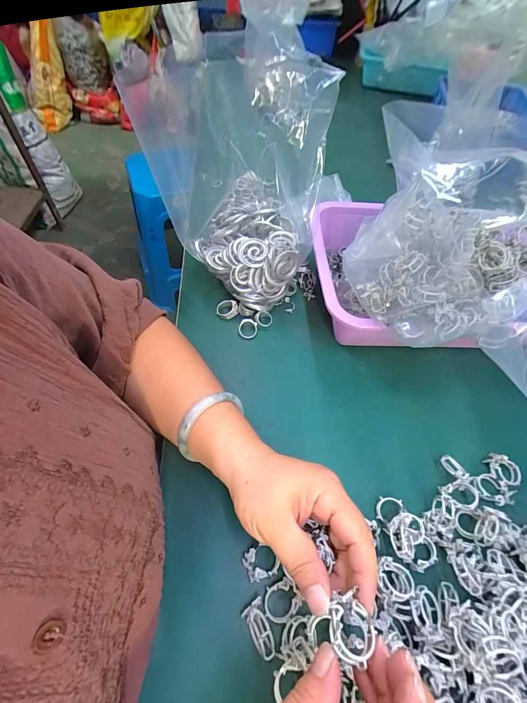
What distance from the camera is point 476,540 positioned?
278mm

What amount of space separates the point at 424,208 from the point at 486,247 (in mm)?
74

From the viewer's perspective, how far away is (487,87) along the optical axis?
1.837 ft

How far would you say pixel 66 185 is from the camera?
1.516 meters

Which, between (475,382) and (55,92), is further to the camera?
(55,92)

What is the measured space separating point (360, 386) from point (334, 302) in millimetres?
112

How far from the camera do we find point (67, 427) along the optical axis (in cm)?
18.6

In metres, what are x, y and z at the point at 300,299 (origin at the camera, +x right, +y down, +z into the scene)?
(0.052, -0.073, 0.444)

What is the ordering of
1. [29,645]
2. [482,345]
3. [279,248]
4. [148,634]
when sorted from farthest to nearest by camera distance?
[279,248], [482,345], [148,634], [29,645]

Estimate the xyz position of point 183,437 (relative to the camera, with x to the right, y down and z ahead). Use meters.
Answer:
(-0.067, 0.072, 0.266)

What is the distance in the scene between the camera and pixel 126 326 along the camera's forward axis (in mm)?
279

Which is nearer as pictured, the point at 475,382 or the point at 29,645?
the point at 29,645

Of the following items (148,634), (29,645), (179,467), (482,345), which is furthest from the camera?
(179,467)

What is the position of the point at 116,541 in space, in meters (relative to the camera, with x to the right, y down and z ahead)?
(-0.088, 0.113, 0.189)

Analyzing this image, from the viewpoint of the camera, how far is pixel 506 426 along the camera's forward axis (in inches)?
14.61

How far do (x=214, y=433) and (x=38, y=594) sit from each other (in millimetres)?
133

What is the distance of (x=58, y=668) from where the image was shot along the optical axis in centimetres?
14.8

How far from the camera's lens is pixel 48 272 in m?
0.217

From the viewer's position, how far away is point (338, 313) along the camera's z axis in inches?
12.85

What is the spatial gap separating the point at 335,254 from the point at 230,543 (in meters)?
0.385

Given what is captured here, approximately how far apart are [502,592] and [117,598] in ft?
0.909

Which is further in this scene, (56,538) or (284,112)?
(284,112)

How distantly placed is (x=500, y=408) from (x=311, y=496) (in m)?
0.306
